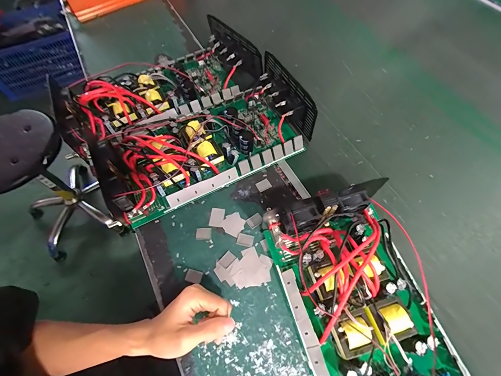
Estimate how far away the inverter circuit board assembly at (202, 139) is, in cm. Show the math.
Edges: (100, 190), (307, 93)
Real size ≈ 41.4 cm
Size in the image = √((307 − 100)² + (190 − 93)²) = 229 px
Focal length ≈ 260 px
Distance from the camera = focal length × real size / size in the image = 260 × 41.4 / 229 = 47.0 cm
